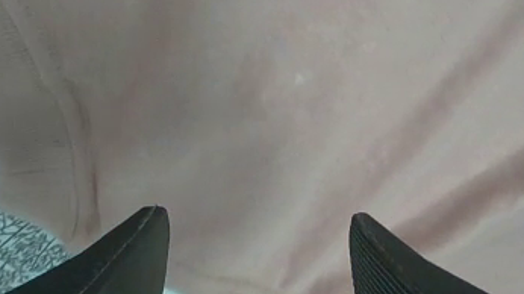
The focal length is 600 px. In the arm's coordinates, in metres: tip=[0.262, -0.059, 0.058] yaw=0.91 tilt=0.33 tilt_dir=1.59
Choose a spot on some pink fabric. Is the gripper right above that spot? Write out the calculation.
Pink fabric: pixel (450, 9)
Spot straight below the gripper: (216, 119)
Error right in the image ≈ 0.073 m
Error up in the image ≈ 0.028 m
Image right, in the arm's axes = (cos(yaw), sin(yaw)) = (cos(0.91), sin(0.91)) = (0.614, 0.790)
Image up, in the arm's axes = (-sin(yaw), cos(yaw)) = (-0.790, 0.614)
Move = error right · image right + error up · image up = 0.073 · (0.614, 0.790) + 0.028 · (-0.790, 0.614) = (0.023, 0.075) m
Goal = tip + move = (0.262, -0.059) + (0.023, 0.075) = (0.285, 0.016) m
Distance to move = √(0.023² + 0.075²) = 0.078 m
Lined up (within 0.02 m)? 0.078 ≥ 0.02, so no
